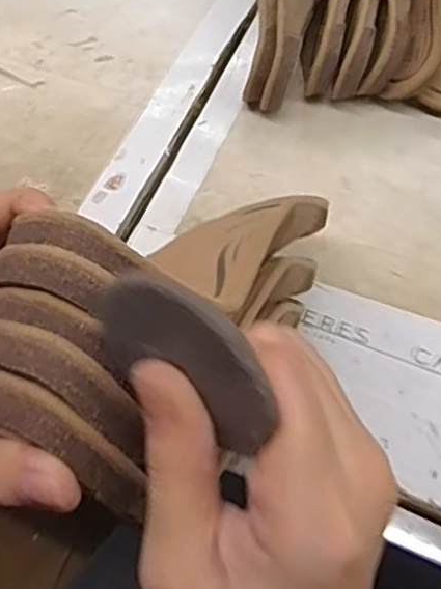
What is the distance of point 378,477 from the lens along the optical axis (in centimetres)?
19.2

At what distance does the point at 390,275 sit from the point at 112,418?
26.3 centimetres

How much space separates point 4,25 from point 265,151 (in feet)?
0.821

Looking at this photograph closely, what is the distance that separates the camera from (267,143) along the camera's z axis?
483 mm

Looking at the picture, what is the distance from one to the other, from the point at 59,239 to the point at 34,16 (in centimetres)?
40.7

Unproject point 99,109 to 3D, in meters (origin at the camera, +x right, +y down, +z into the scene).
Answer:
(-0.089, -0.136, 0.491)

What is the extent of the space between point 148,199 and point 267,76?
0.115 metres

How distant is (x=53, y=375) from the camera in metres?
0.200

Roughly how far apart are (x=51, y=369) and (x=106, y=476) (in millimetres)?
37

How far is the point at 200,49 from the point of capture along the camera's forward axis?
517 mm

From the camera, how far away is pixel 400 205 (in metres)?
0.454

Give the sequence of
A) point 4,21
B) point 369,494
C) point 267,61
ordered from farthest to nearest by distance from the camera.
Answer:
point 4,21 > point 267,61 > point 369,494

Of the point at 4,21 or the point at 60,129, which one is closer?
the point at 60,129

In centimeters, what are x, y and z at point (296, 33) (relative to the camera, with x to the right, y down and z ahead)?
(5.2, -17.6, 45.0)

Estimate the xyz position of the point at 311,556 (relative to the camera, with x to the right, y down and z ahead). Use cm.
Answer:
(2.1, 6.0, 17.8)

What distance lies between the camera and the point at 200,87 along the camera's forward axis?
1.644 feet

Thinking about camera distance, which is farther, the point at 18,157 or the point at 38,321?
the point at 18,157

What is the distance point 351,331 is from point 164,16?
0.299m

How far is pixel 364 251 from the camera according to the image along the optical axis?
43.8 centimetres

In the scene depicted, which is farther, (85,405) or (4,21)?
(4,21)

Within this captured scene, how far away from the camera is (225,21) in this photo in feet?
1.733

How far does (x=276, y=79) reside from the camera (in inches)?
17.73

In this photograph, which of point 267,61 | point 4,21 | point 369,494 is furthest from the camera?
point 4,21
